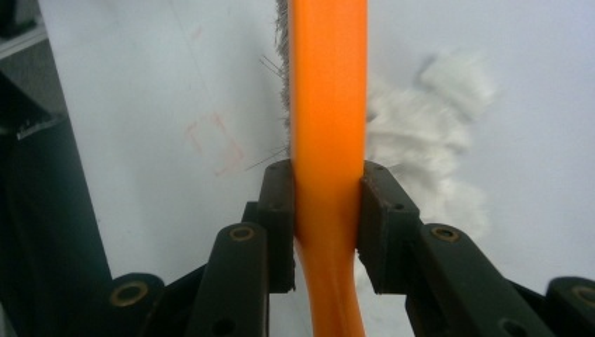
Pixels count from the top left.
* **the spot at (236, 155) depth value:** 0.22 meters
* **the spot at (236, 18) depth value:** 0.25 meters
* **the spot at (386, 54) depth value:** 0.23 meters
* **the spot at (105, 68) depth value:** 0.25 meters
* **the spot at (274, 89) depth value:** 0.23 meters
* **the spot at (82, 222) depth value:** 0.22 meters
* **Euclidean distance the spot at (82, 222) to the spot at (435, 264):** 0.24 meters
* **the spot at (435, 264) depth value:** 0.06 meters
